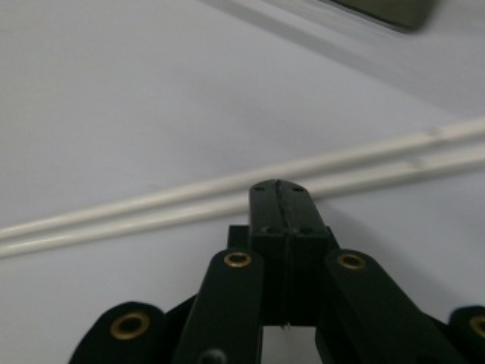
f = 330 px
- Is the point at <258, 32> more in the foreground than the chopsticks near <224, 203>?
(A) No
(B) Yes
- (A)
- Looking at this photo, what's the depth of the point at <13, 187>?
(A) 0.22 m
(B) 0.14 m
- (B)
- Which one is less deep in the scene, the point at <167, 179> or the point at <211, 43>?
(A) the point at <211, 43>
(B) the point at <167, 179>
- (B)
